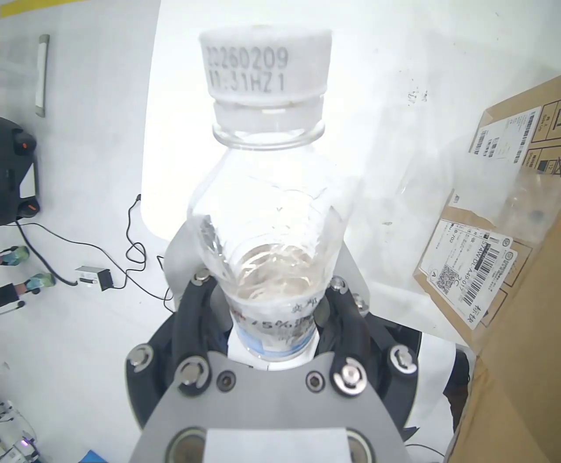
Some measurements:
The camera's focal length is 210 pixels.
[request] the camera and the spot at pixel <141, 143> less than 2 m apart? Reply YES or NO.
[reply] YES
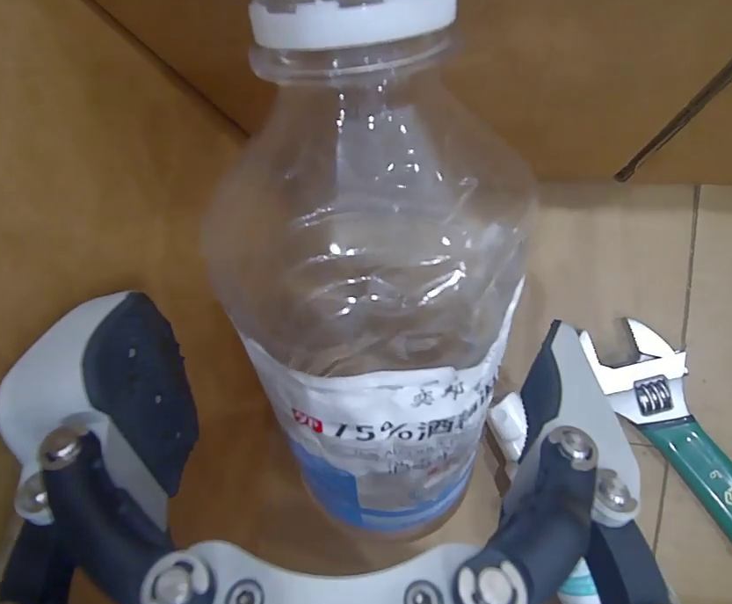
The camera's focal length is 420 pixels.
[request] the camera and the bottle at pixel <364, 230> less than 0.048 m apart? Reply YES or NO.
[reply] NO
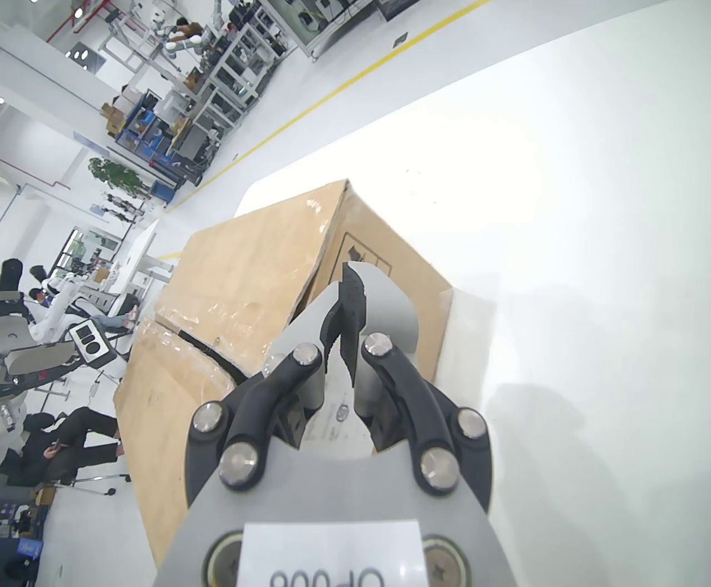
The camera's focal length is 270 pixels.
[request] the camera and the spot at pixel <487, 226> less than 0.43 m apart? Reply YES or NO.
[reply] YES
